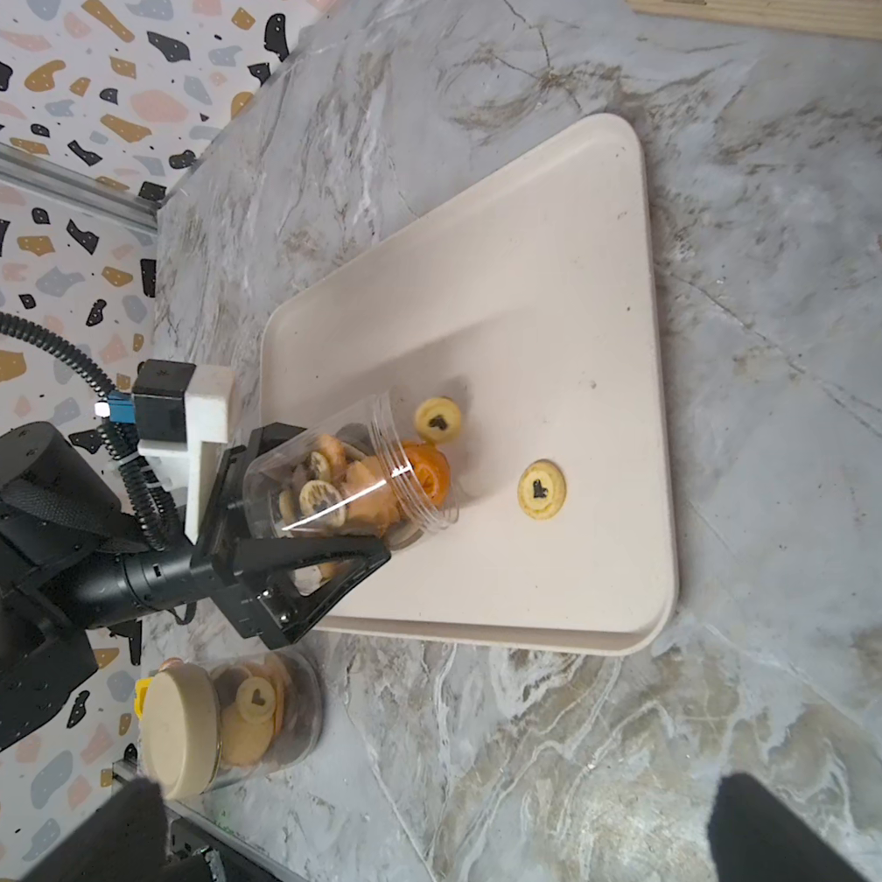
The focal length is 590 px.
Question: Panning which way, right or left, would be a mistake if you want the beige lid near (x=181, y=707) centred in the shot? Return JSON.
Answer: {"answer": "right"}

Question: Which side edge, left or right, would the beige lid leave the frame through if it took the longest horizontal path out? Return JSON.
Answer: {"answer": "right"}

